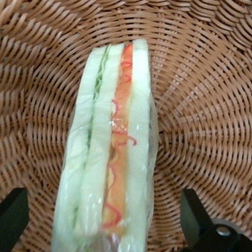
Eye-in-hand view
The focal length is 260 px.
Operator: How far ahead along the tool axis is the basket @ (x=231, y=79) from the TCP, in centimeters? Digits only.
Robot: 6.6
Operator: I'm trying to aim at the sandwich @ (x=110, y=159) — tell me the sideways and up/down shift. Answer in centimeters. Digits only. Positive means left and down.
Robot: -0.4, -2.5
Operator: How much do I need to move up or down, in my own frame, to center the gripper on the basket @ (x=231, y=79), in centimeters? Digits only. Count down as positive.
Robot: -6.8
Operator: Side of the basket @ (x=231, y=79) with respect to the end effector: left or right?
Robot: right
